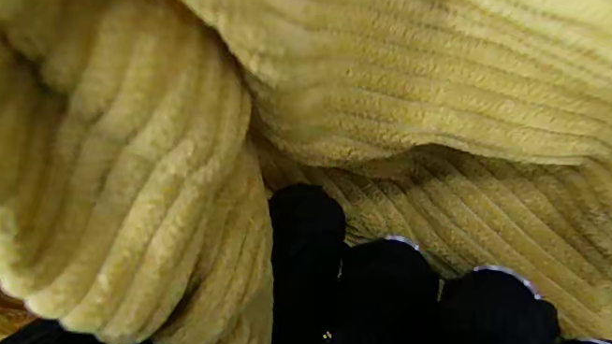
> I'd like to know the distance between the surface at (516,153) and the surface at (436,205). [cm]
2.3 cm.
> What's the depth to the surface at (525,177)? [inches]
3.6 in.
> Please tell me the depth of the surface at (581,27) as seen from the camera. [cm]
6.8 cm.
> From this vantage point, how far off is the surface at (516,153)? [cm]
8.9 cm.
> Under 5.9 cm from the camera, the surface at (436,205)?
No.
